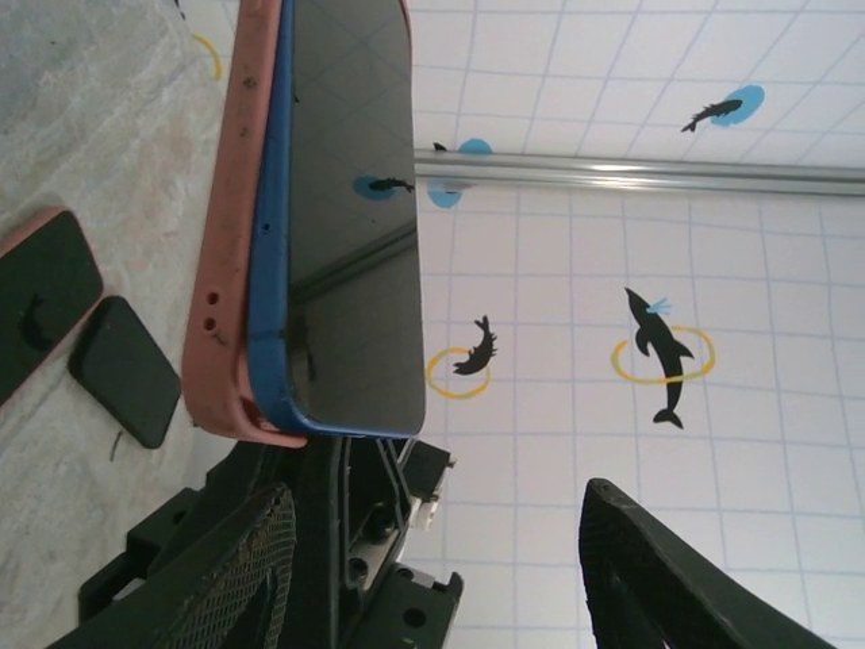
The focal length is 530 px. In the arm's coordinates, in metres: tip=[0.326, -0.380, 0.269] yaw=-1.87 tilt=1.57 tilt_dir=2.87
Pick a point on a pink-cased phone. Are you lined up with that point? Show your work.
Pink-cased phone: pixel (214, 375)
Going straight down, the gripper lands: left of the image
Gap right in the image ≈ 0.025 m
Gap up in the image ≈ -0.005 m
Image right, in the arm's axes = (cos(yaw), sin(yaw)) = (cos(-1.87), sin(-1.87)) = (-0.295, -0.956)
Image up, in the arm's axes = (-sin(yaw), cos(yaw)) = (0.956, -0.295)
Move = gap right × image right + gap up × image up = 0.025 × (-0.295, -0.956) + (-0.005) × (0.956, -0.295) = (-0.012, -0.022) m
Goal = tip + move = (0.326, -0.380) + (-0.012, -0.022) = (0.314, -0.402) m
Length of the move = √((-0.012)² + (-0.022)²) = 0.025 m
Lined up (within 0.02 m)? 0.025 ≥ 0.02, so no
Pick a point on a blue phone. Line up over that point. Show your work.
Blue phone: pixel (334, 331)
Going straight down, the gripper lands: left of the image
Gap right in the image ≈ 0.025 m
Gap up in the image ≈ -0.020 m
Image right, in the arm's axes = (cos(yaw), sin(yaw)) = (cos(-1.87), sin(-1.87)) = (-0.295, -0.956)
Image up, in the arm's axes = (-sin(yaw), cos(yaw)) = (0.956, -0.295)
Move = gap right × image right + gap up × image up = 0.025 × (-0.295, -0.956) + (-0.020) × (0.956, -0.295) = (-0.026, -0.018) m
Goal = tip + move = (0.326, -0.380) + (-0.026, -0.018) = (0.300, -0.398) m
Length of the move = √((-0.026)² + (-0.018)²) = 0.032 m
Already lined up (within 0.02 m)? 0.032 ≥ 0.02, so no
